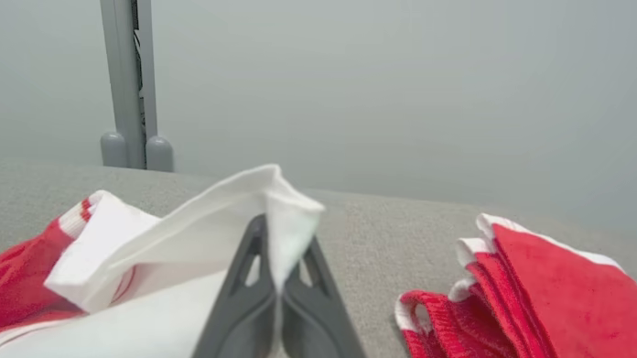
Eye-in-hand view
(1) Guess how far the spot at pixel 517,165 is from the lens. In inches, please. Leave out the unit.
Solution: 27
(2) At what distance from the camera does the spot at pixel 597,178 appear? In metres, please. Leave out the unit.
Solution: 0.69
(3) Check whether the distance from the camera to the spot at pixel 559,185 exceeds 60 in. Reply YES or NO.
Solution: NO
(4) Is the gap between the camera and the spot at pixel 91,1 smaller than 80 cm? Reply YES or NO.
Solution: YES
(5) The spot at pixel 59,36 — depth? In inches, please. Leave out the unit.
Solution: 23
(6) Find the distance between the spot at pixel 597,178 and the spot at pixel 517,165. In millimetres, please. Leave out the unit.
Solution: 123
